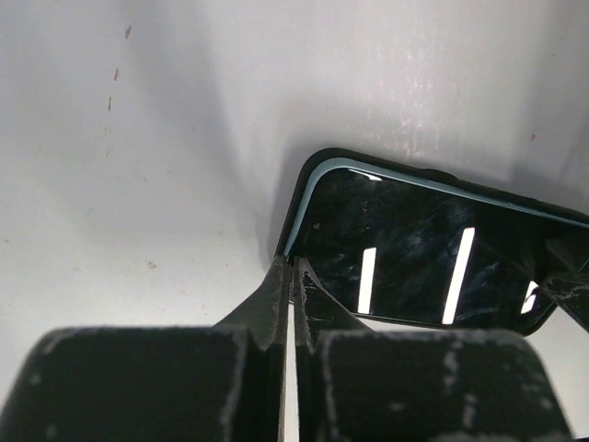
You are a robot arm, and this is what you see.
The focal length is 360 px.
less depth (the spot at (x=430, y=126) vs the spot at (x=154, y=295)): the spot at (x=430, y=126)
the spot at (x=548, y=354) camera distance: 21.4 centimeters
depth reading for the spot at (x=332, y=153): 14.9 centimeters
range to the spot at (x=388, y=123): 14.6 centimeters
